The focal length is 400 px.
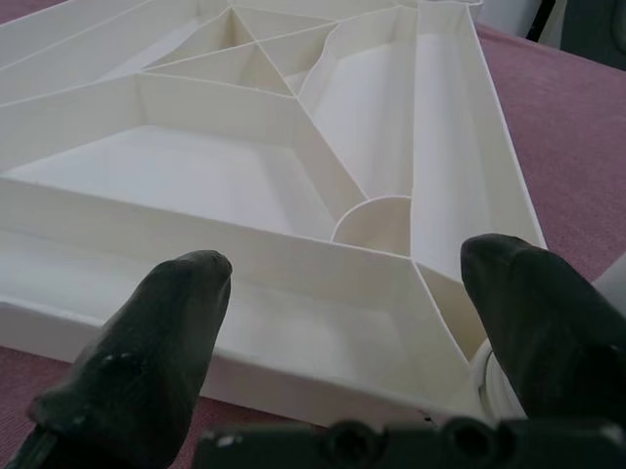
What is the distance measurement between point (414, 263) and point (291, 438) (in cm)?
8.5

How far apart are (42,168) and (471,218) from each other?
197mm

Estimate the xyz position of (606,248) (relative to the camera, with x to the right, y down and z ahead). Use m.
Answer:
(0.136, 0.009, 0.185)

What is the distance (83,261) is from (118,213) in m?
0.028

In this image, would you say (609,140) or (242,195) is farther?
(609,140)

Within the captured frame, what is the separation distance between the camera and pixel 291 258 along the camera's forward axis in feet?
0.442

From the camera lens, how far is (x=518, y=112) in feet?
0.940

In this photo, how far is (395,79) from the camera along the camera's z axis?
27.1 centimetres

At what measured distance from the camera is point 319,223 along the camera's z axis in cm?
17.9

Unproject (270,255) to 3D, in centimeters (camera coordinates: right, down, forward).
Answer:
(-1.5, 0.9, 13.5)

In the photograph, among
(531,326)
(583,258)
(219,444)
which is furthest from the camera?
(583,258)

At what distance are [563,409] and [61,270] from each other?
0.154 meters

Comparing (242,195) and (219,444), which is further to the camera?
(242,195)

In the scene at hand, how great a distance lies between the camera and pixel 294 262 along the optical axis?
0.135m

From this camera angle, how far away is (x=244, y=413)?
0.116 metres

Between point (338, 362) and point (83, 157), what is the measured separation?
0.503 feet

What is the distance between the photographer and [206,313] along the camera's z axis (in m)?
0.083

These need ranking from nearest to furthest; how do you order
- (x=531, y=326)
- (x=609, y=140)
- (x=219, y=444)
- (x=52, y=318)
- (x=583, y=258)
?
1. (x=219, y=444)
2. (x=531, y=326)
3. (x=52, y=318)
4. (x=583, y=258)
5. (x=609, y=140)

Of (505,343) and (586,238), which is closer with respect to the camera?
(505,343)

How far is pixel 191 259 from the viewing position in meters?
0.086

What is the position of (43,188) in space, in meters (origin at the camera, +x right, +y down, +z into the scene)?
(-0.095, -0.015, 0.139)

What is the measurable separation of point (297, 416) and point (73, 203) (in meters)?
0.104

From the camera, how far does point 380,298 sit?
13.8 cm
